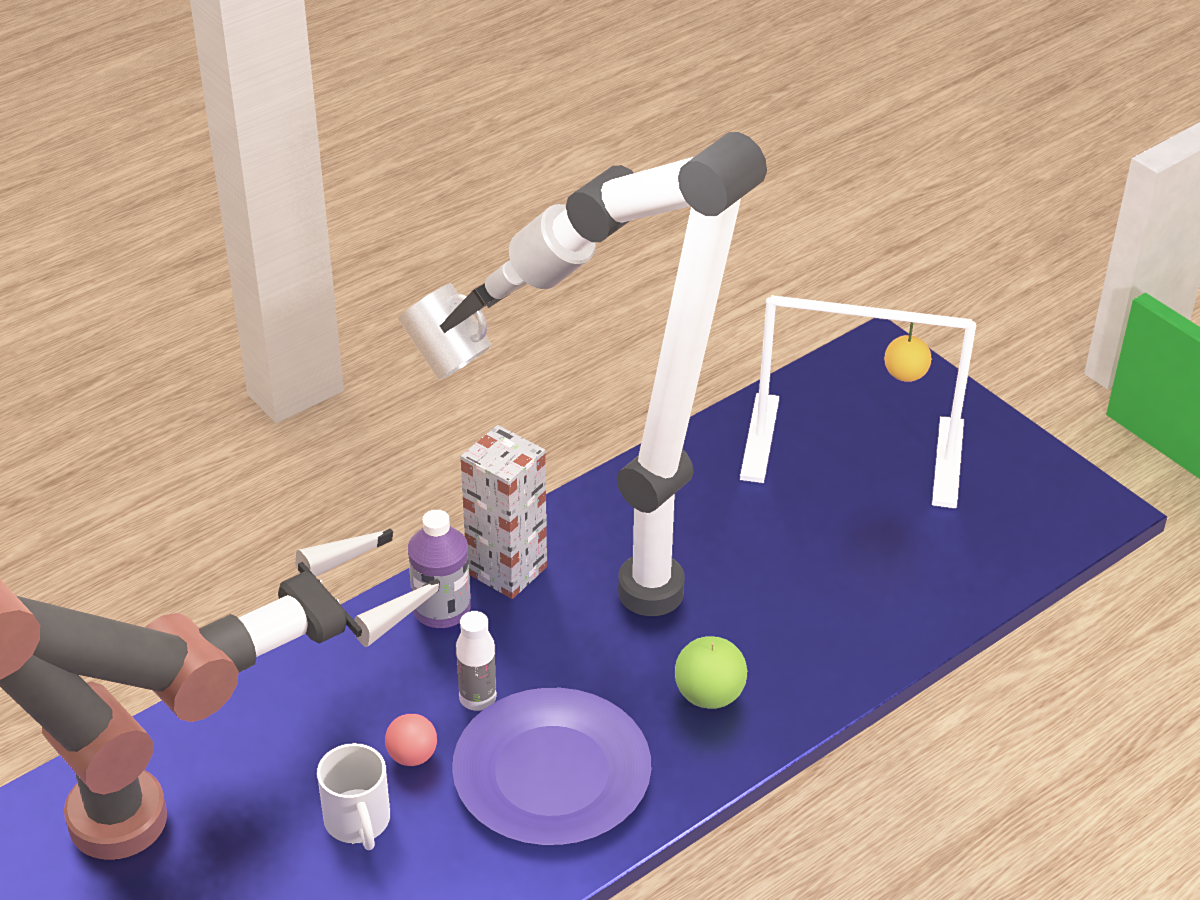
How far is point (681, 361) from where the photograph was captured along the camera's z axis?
214.7cm

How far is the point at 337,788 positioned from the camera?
2.21 meters

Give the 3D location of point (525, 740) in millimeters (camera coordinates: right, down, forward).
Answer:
(-83, 323, 2279)

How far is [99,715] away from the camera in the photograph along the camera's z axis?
2048mm

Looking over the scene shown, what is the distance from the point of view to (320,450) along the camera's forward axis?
3651 millimetres

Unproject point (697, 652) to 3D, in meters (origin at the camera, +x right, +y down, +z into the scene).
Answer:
(0.109, 0.226, 2.285)

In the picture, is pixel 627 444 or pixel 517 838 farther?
pixel 627 444

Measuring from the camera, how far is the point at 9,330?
3.89 metres

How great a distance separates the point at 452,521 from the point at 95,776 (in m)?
1.49

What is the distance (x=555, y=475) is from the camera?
3.61 m

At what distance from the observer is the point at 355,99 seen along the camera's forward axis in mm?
4484

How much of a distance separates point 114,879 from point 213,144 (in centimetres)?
156.2

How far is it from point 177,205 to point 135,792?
2.25 m

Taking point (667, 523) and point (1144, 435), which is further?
point (1144, 435)

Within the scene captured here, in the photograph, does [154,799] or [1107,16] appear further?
[1107,16]

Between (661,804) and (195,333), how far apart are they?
77.23 inches

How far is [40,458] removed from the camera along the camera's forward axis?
3.63 meters
